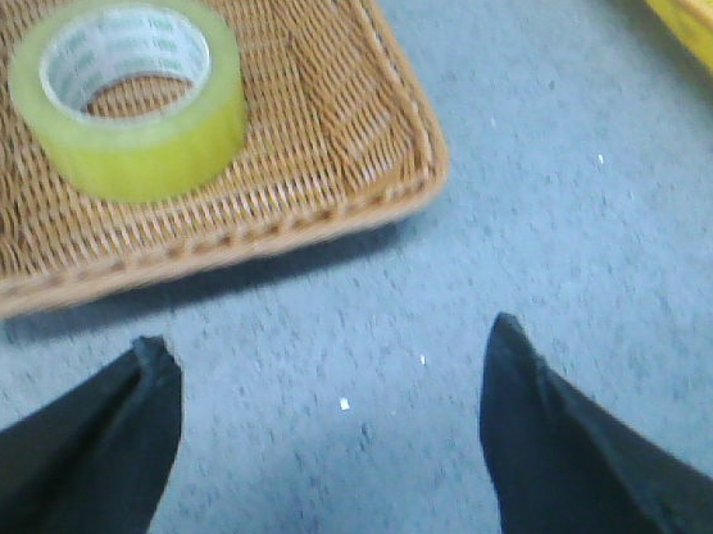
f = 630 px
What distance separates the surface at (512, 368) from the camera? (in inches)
approx. 4.2 inches
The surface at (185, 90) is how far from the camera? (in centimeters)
approx. 36.4 centimeters
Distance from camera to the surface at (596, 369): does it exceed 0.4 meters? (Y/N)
N
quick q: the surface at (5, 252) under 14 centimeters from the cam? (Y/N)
N
